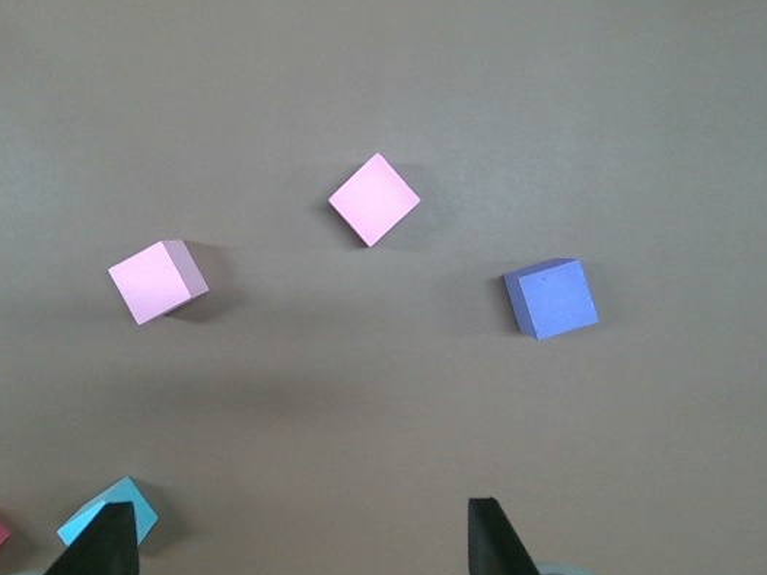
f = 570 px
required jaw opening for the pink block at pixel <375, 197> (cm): 6.1
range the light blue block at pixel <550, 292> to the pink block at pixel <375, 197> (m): 0.180
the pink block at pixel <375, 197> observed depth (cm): 51.0
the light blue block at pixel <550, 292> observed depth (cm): 51.1
